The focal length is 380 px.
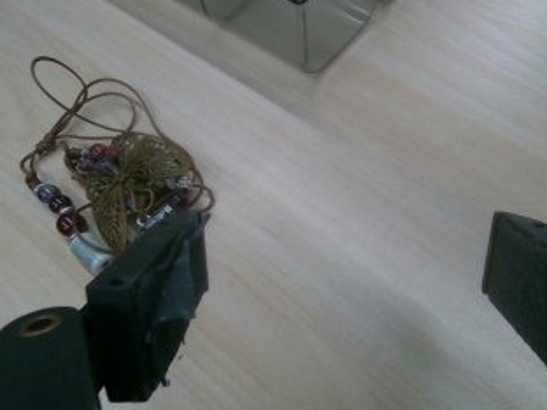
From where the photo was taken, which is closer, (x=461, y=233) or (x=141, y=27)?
(x=461, y=233)

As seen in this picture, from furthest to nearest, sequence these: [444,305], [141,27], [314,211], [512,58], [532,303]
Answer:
[141,27] > [512,58] > [314,211] > [444,305] > [532,303]

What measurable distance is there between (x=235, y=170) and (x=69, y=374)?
0.115m

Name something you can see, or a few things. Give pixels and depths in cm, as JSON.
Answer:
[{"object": "brass leaf pendant", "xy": [118, 181], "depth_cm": 15.4}]

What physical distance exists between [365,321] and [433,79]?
115 mm

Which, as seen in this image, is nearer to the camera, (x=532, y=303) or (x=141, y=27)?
(x=532, y=303)

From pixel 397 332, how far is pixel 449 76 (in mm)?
119

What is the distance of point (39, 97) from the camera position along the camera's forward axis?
19.3 centimetres

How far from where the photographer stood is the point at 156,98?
7.25 inches

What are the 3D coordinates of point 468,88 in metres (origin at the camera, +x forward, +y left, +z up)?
(0.167, -0.090, 0.054)

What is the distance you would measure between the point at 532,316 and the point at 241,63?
16.1cm

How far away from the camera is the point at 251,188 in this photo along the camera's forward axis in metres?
0.159

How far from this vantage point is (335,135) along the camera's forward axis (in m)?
0.164

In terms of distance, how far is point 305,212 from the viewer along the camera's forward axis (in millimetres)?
151

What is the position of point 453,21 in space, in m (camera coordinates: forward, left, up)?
(0.184, -0.091, 0.093)

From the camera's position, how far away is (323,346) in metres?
0.131

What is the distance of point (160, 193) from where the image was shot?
0.151 m

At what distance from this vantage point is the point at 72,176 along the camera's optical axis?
0.171 metres
